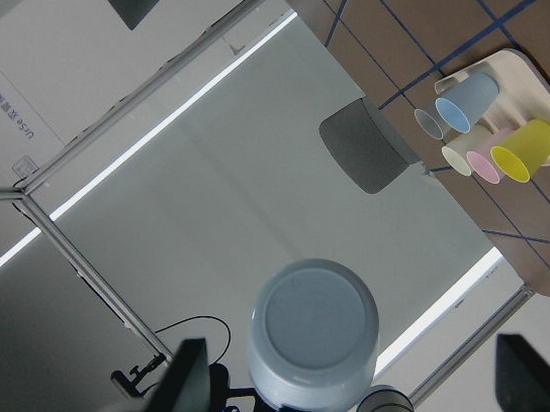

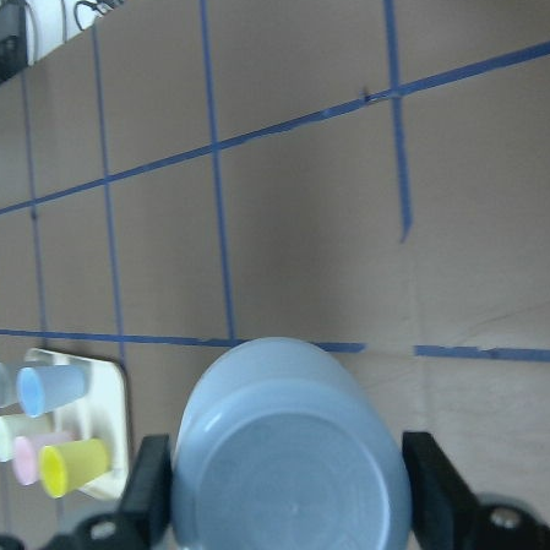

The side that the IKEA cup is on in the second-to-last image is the right.
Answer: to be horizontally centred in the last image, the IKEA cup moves right.
